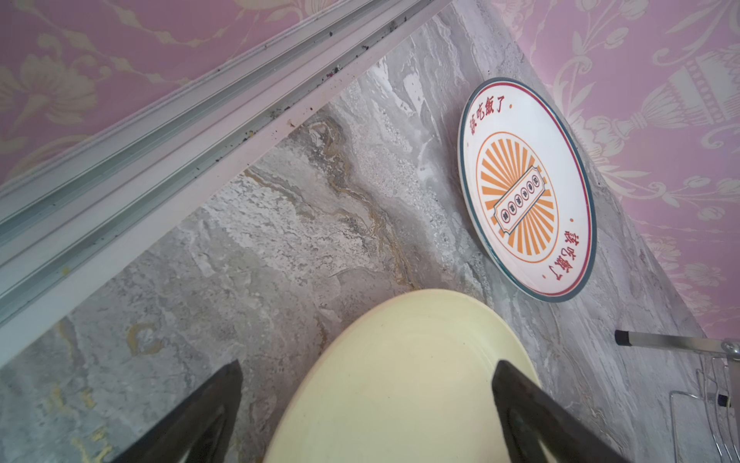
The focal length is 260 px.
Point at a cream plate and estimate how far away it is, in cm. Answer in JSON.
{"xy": [522, 176], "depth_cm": 26.5}
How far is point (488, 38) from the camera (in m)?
0.298
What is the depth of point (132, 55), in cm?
13.9
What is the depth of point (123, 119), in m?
0.164
